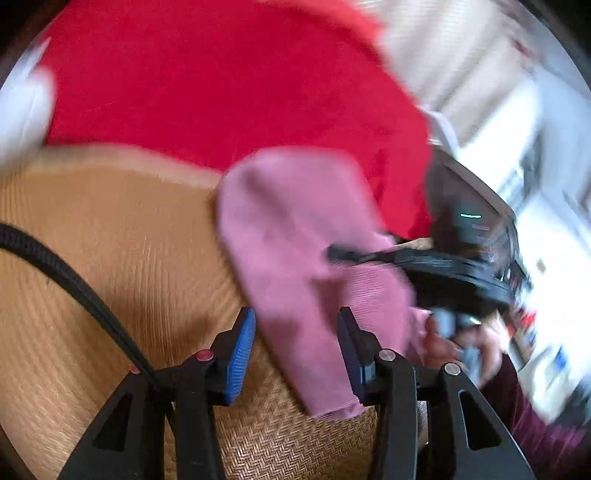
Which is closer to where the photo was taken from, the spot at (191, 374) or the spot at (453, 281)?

the spot at (191, 374)

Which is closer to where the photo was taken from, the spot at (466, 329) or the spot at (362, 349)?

the spot at (362, 349)

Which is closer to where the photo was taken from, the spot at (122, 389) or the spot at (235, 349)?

the spot at (122, 389)

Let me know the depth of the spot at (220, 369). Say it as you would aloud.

seventy-one millimetres

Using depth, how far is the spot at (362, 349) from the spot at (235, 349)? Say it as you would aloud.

fifty millimetres

